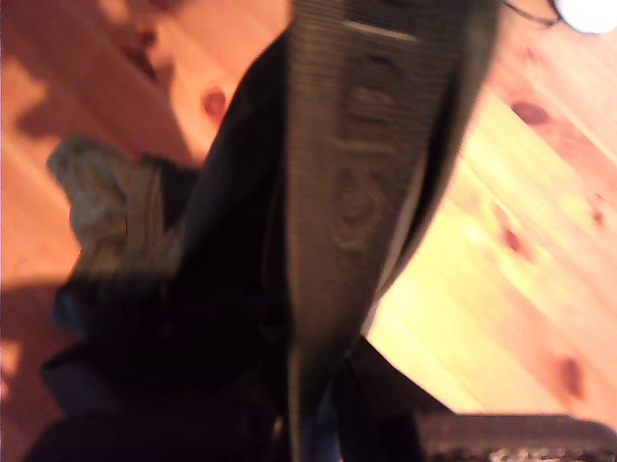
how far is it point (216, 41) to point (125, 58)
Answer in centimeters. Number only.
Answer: 6.8
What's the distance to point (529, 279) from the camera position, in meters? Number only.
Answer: 0.353
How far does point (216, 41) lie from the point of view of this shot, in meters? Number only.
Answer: 0.334
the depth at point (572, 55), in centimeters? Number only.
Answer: 46.8
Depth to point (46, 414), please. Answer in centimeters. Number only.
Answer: 22.6
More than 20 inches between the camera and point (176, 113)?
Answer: No
